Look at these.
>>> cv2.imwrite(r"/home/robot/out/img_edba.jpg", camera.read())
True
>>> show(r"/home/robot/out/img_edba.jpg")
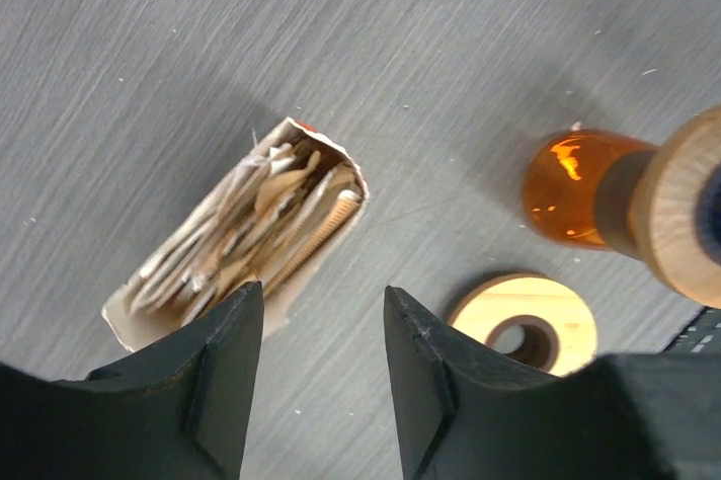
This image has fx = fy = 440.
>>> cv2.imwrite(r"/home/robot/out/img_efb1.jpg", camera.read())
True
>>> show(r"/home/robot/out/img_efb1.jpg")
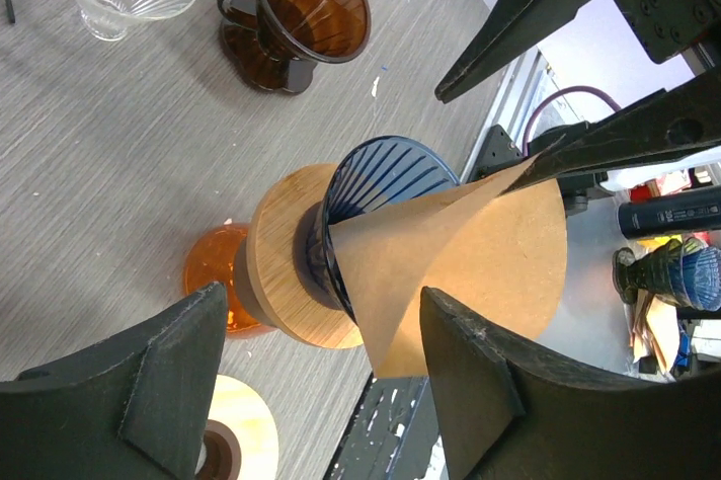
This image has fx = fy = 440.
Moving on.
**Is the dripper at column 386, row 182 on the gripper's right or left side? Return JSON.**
{"result": "right"}

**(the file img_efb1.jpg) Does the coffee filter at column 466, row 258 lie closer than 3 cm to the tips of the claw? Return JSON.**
{"result": false}

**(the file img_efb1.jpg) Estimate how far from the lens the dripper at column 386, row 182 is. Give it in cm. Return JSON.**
{"result_cm": 22.2}

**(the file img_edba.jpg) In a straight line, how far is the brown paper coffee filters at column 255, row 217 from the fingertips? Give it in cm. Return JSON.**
{"result_cm": 5.8}

